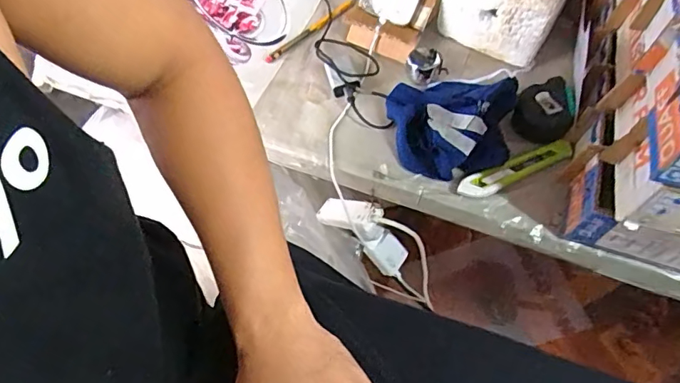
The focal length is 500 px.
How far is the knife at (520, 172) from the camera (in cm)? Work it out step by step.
Edge pixels: (458, 194), (572, 148)
Real size across the view ~ 14.6 cm
Size in pixels = sqrt((572 - 458)**2 + (194 - 148)**2) = 123 px
Distance from the camera = focal length * real size / size in pixels = 500 * 14.6 / 123 = 59.3 cm
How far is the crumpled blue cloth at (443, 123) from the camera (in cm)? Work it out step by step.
Edge pixels: (385, 104), (515, 104)
Real size across the view ~ 16.1 cm
Size in pixels = 515 - 385 = 130 px
Distance from the camera = focal length * real size / size in pixels = 500 * 16.1 / 130 = 61.9 cm
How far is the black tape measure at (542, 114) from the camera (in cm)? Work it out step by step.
Edge pixels: (548, 79), (548, 144)
Real size across the view ~ 8.2 cm
Size in pixels = 144 - 79 = 65 px
Distance from the camera = focal length * real size / size in pixels = 500 * 8.2 / 65 = 63.1 cm
